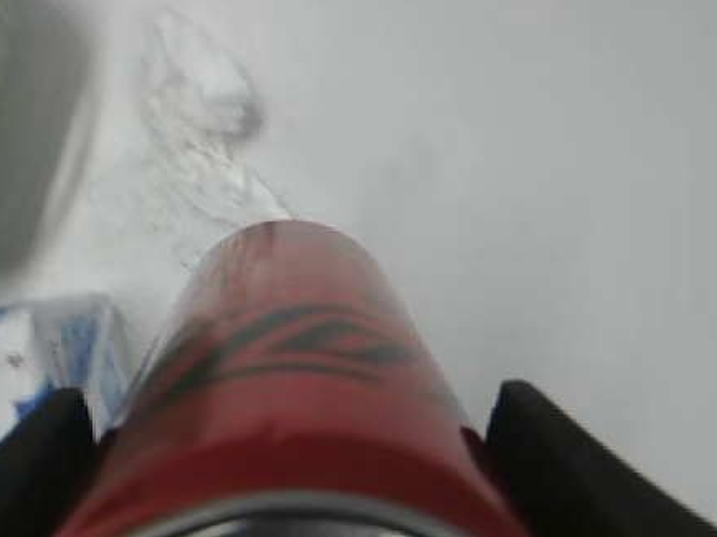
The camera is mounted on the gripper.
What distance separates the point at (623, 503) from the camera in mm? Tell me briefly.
It's 87 mm away.
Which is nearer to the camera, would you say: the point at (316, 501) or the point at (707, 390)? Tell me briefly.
The point at (316, 501) is closer.
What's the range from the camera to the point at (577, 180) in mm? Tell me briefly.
That's 360 mm.
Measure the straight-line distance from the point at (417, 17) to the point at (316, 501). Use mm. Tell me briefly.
That's roughly 309 mm.
